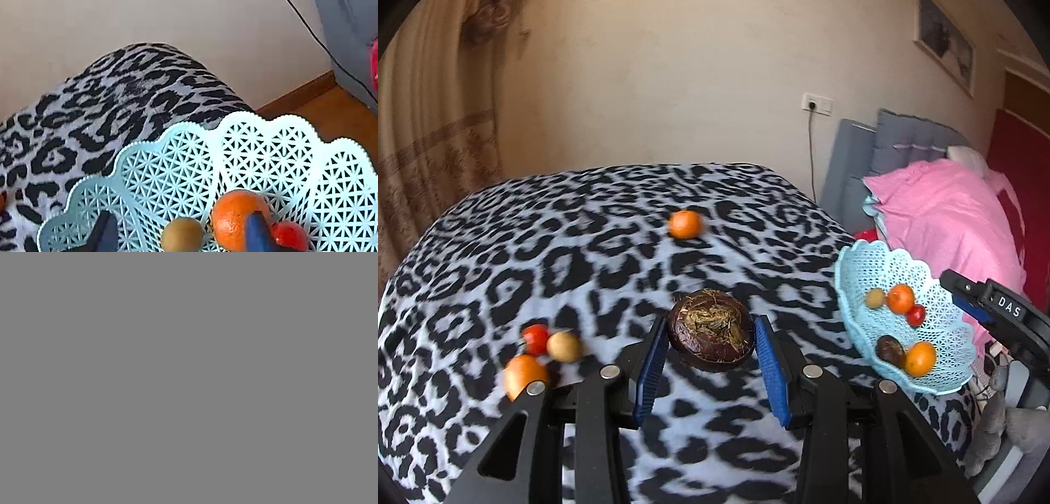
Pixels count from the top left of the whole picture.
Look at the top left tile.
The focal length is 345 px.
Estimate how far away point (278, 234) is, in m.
0.18
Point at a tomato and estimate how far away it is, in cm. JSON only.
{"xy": [289, 236], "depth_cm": 17.5}
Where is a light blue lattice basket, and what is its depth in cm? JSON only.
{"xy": [350, 193], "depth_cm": 16.9}
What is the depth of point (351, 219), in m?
0.17
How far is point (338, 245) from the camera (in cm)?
17.0
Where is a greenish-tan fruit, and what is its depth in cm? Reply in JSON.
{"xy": [180, 236], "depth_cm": 21.1}
